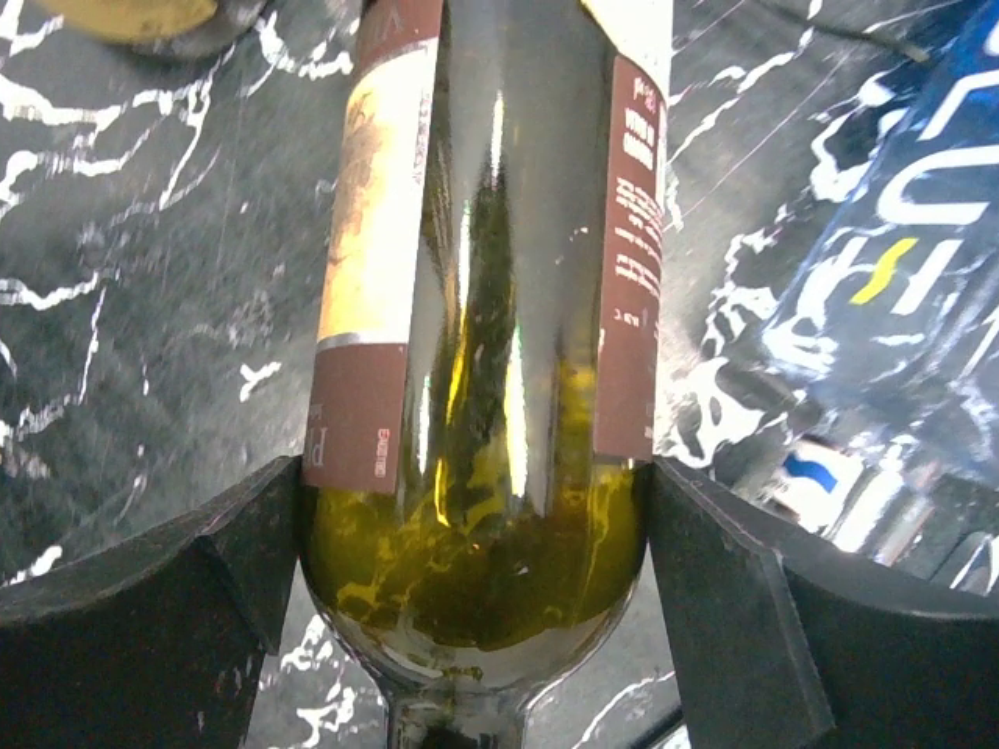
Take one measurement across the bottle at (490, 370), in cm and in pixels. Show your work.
Real size ≈ 6.3 cm
Opposite edges: (316, 361), (653, 380)
Size in the image = √((653 − 316)² + (380 − 361)²) = 338 px
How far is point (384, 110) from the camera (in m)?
0.125
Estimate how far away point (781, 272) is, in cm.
21.5
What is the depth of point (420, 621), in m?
0.107
